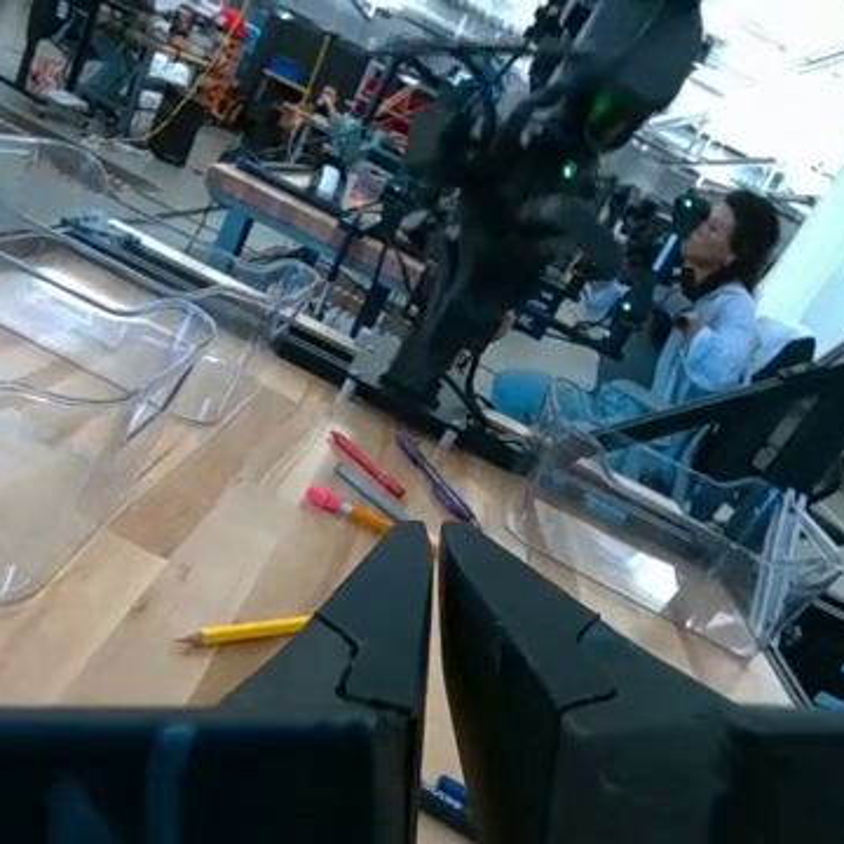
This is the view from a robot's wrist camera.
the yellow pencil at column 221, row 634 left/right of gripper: Left.
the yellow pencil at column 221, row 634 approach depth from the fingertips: 199mm.
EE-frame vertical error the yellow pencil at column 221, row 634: 153mm down.
